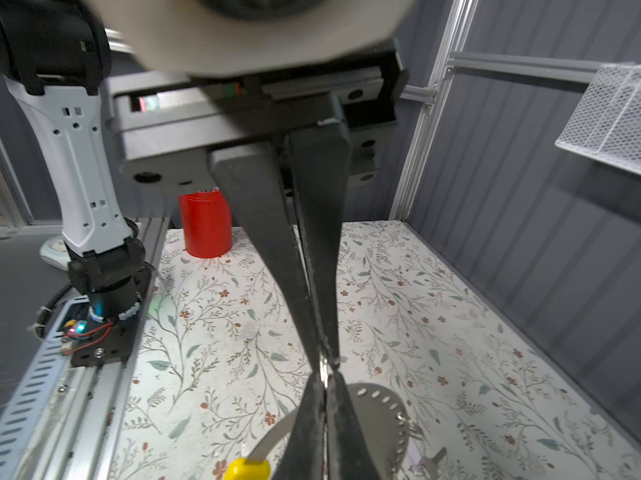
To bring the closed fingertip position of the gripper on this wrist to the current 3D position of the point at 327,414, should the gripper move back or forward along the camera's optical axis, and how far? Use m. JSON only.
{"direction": "back", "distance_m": 0.022}

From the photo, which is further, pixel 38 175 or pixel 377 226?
pixel 377 226

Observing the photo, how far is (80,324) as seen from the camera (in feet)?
1.440

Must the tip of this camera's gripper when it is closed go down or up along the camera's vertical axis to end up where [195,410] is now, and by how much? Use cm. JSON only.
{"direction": "down", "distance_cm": 16.7}

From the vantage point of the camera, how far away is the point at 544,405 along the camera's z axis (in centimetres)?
44.4

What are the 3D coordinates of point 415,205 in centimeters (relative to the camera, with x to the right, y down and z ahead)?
(32.8, -11.2, 91.6)

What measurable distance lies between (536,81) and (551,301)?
42.5 cm

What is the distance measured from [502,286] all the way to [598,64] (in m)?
0.435

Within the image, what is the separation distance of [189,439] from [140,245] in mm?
270

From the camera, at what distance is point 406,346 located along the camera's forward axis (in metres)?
0.505

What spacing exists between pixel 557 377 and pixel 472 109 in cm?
59.1

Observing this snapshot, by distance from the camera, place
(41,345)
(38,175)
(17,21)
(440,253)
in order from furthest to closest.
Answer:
(440,253), (38,175), (41,345), (17,21)

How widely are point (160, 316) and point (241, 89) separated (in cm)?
50.2

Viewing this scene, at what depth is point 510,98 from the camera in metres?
0.590

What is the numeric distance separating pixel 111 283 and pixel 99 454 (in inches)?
8.07

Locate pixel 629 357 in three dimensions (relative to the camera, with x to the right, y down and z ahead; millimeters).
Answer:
(516, 183, 440)

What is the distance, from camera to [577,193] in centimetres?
48.7

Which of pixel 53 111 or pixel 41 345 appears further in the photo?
pixel 41 345

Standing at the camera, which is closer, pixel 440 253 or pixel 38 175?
pixel 38 175

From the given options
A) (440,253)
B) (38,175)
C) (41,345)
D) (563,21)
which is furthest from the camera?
(440,253)

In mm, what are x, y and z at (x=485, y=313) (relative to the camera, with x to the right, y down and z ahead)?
(378, 155, 607)

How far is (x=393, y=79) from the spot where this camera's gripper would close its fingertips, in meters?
0.108

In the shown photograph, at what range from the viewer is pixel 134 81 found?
8.5cm

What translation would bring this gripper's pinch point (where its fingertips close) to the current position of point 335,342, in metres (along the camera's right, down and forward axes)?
(0.004, -0.013, 0.003)

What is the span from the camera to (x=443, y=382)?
45.4cm

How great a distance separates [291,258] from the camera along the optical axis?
91mm

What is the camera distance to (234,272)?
1.973ft
